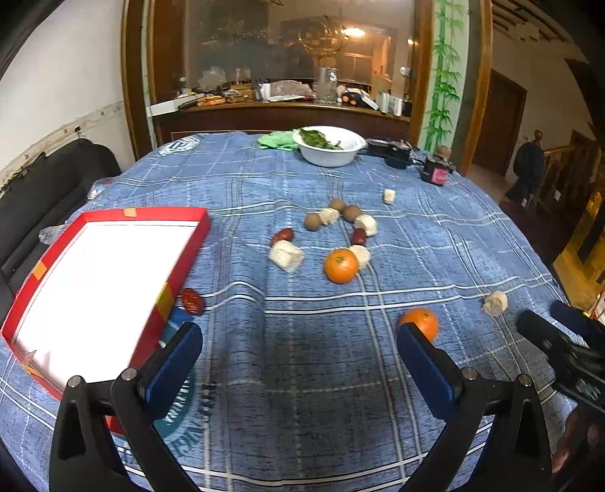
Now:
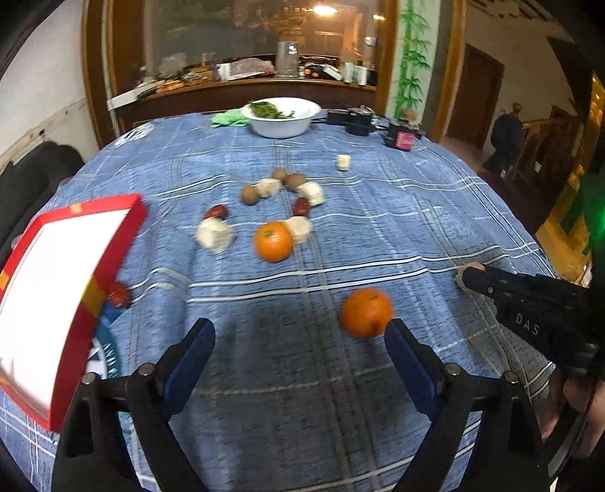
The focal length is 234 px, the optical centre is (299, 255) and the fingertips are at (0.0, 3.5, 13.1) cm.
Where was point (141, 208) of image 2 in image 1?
[207, 222]
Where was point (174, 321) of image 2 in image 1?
[257, 330]
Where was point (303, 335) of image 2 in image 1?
[367, 345]
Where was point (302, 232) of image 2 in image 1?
[362, 259]
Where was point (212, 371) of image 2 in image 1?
[292, 373]
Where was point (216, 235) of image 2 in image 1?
[291, 257]
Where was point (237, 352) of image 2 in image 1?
[312, 357]
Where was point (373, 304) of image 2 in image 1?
[426, 321]
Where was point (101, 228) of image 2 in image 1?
[165, 237]
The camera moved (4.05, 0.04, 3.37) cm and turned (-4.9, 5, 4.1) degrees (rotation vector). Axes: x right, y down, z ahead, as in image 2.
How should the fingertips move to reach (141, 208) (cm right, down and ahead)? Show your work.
Match in image 1: (207, 222)
Lens distortion: too large to triangulate
Estimated depth ~ 21.6 cm
Right of the camera ~ -17.8 cm
Down from the camera ~ -5.4 cm
From the fingertips = (right, down, depth) - fingertips = (-17.8, -5.4, 21.6) - (0.0, 3.5, 13.1) = (-17.8, -8.9, 8.5) cm
Is that point where the fingertips would close? no
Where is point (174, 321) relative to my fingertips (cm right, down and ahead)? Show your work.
Match in image 1: (257, 330)
Lens distortion: too large to triangulate
Estimated depth ~ 13.7 cm
Right of the camera ~ -8.5 cm
Down from the camera ~ 4.4 cm
From the fingertips = (right, down, depth) - fingertips = (-8.5, 4.4, 13.7) - (0.0, 3.5, 13.1) = (-8.5, 0.9, 0.6) cm
Is that point where the fingertips would close? no
